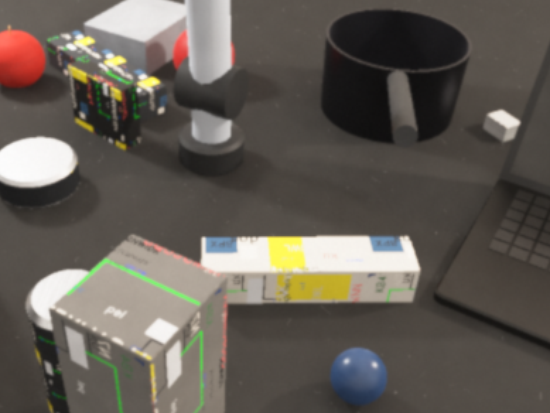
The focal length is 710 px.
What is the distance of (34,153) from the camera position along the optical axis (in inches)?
28.50

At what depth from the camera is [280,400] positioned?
0.545 metres

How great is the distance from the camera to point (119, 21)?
94.6cm

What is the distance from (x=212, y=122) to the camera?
0.741 m

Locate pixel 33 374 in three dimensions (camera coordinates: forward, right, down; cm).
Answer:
(54.9, -19.1, 13.2)

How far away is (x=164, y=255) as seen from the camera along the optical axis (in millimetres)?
394

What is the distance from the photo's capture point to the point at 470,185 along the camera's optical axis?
78.3 centimetres

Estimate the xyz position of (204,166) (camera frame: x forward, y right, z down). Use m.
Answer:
(0.757, -0.076, -0.043)

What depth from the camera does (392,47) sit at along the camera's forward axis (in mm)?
941

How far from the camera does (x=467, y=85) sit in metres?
0.964

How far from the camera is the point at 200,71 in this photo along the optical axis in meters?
0.703

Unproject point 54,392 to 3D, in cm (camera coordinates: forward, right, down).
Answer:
(46.1, -14.6, 12.3)
